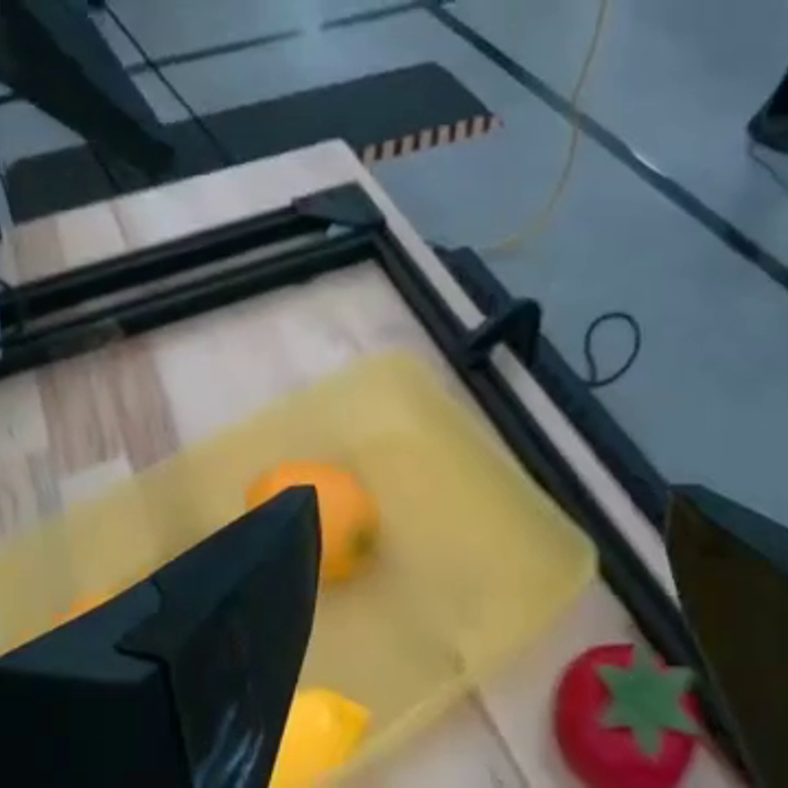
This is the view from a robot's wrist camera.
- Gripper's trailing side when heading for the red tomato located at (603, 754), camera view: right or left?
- Left
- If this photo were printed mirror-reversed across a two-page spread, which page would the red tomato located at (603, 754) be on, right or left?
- Left
